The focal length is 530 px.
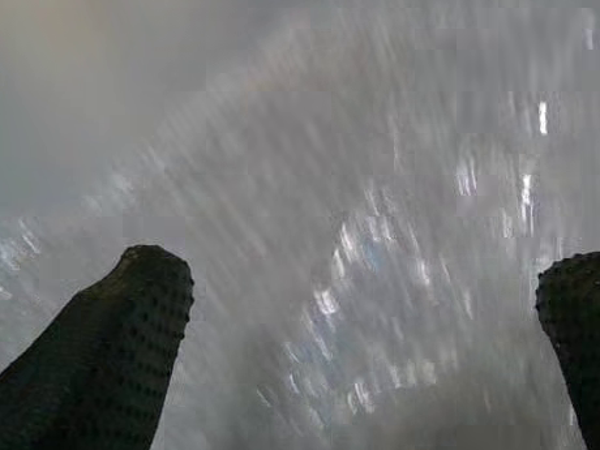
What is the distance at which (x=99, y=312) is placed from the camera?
0.074 metres

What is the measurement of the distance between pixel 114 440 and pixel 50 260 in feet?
0.442

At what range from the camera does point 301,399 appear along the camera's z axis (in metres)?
0.126

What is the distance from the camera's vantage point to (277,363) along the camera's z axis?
133mm

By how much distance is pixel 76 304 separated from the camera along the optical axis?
0.078 metres

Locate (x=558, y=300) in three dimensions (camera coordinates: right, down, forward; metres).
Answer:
(0.045, 0.013, 0.088)

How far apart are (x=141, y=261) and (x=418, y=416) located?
0.069 metres

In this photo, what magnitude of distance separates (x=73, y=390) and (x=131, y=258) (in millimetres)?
33

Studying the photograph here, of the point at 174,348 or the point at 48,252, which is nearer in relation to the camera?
the point at 174,348

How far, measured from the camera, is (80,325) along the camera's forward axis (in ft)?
0.237

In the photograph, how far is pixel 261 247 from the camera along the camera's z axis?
0.527 ft

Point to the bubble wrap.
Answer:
[408,184]

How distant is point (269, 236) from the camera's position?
0.533ft

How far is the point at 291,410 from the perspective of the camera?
0.125 metres

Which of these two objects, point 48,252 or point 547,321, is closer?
point 547,321

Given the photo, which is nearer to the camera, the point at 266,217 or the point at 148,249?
the point at 148,249

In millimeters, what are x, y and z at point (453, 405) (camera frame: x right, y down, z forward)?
(34, 40, 115)

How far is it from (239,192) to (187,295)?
0.084m
